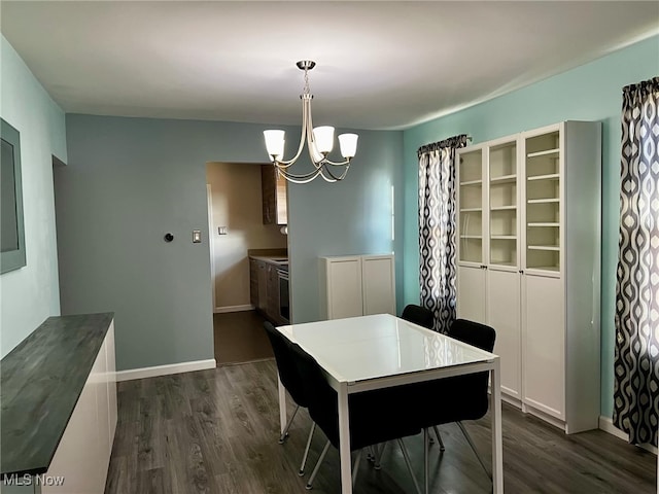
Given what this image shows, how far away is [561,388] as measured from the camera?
3.13 m

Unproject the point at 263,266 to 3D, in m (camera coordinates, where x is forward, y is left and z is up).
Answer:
(6.77, 0.97, -0.28)

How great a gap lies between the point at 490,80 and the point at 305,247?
100 inches

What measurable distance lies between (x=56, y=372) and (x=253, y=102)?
2.67 metres

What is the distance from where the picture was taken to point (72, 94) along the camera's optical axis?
11.7ft

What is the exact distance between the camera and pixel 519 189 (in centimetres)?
345

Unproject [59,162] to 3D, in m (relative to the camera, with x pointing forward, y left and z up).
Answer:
(3.95, 2.29, 0.72)

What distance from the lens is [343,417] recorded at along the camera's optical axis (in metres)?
2.09

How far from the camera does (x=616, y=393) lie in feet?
9.74

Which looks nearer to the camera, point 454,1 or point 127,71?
point 454,1

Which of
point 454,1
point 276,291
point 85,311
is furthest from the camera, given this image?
point 276,291

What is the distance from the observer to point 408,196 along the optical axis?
5465mm

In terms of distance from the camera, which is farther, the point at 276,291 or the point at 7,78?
the point at 276,291

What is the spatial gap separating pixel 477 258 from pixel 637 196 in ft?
4.89

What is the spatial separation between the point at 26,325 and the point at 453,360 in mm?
2327

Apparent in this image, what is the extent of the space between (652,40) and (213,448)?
12.1 feet

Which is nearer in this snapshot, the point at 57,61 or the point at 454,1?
the point at 454,1

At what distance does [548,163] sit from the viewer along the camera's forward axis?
348 centimetres

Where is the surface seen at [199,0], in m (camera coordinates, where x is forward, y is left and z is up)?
(2.09, 0.58, 1.11)

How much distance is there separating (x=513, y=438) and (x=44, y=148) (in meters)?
3.78

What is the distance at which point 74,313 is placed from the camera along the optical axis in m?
4.29

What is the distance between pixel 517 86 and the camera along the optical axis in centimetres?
365

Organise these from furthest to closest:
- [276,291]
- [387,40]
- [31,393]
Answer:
[276,291], [387,40], [31,393]
